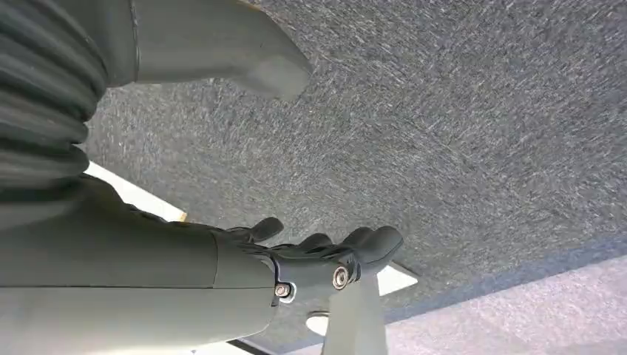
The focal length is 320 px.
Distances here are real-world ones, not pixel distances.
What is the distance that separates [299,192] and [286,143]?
0.21 meters

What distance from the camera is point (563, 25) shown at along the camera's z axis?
56.7cm

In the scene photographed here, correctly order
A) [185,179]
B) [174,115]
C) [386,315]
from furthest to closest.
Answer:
[386,315], [185,179], [174,115]

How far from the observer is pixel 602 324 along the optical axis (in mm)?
1123

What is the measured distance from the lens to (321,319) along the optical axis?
183.2 cm

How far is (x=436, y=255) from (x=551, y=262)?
0.34m

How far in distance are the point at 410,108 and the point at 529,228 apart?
0.52 meters

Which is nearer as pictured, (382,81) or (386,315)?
(382,81)

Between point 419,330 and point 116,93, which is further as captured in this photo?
point 419,330

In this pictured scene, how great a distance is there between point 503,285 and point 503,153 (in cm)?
60.8

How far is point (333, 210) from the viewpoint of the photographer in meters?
1.11

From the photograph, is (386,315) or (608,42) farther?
(386,315)

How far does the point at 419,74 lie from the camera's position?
69.9cm

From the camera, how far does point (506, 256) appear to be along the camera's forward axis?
1.02 m

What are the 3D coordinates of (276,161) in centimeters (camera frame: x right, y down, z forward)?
(-12.0, -5.8, 101.7)

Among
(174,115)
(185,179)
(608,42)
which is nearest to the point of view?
(608,42)

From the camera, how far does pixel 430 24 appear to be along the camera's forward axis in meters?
0.62

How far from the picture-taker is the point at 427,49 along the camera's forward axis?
2.159 feet

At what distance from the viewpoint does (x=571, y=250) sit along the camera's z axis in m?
0.92

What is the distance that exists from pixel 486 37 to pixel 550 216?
21.39 inches

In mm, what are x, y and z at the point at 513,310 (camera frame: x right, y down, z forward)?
(769, 503, 1220)

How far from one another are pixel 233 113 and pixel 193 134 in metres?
0.20

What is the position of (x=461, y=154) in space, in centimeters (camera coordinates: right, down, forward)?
(37.3, -6.3, 80.6)
